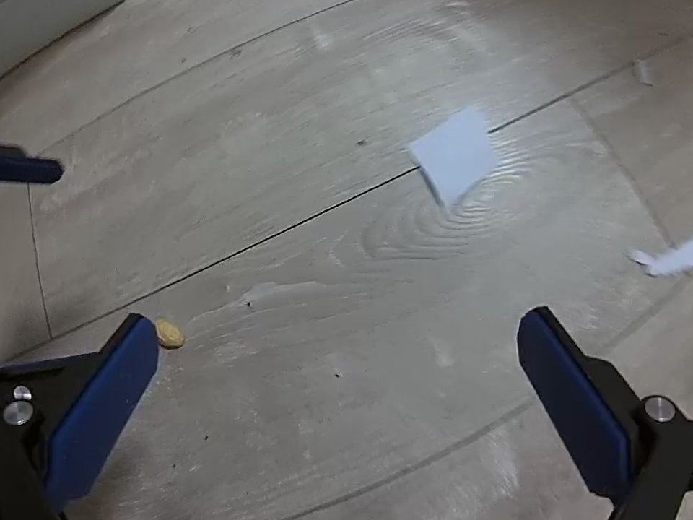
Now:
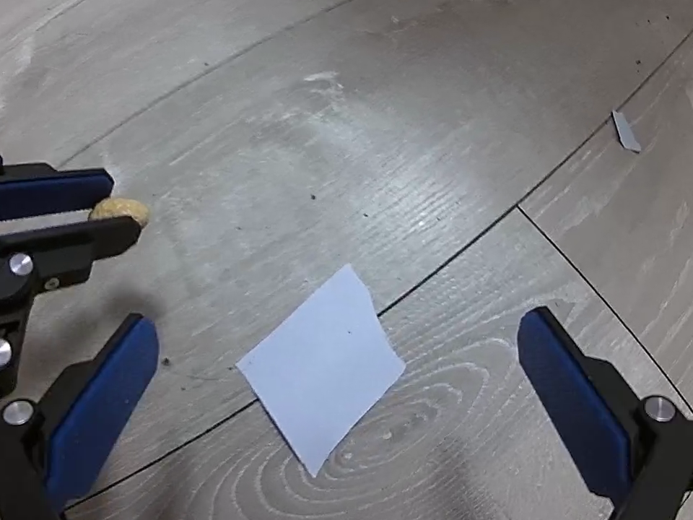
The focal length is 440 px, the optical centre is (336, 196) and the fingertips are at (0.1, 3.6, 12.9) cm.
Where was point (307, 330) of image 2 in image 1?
[448, 134]
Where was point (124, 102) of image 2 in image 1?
out of view
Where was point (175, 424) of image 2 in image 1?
[364, 178]
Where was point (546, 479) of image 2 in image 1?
[574, 246]
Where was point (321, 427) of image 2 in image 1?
[452, 184]
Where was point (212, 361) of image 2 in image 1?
[391, 144]
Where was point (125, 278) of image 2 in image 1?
[335, 95]
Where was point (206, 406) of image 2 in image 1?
[385, 168]
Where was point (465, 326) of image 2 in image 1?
[535, 149]
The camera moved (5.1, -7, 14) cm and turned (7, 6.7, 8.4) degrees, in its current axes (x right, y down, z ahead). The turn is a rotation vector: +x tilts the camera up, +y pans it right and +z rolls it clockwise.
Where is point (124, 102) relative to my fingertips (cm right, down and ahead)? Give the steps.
Match in image 1: out of view, so can't triangulate
Depth by eye ≈ 23.8 cm
Right of the camera ≈ -12.7 cm
Down from the camera ≈ -5.6 cm
Offset = (right, down, depth) - fingertips = (-12.7, -5.6, 23.8) - (0.1, 3.6, 12.9) = (-12.8, -9.2, 10.9) cm
Is that point where the fingertips would close? no
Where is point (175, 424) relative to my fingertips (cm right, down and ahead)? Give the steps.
Match in image 1: (364, 178)
Lens distortion: too large to triangulate
Depth by eye ≈ 15.5 cm
Right of the camera ≈ -6.6 cm
Down from the camera ≈ 9.4 cm
Offset = (right, down, depth) - fingertips = (-6.6, 9.4, 15.5) - (0.1, 3.6, 12.9) = (-6.7, 5.8, 2.6) cm
Is that point where the fingertips would close? no
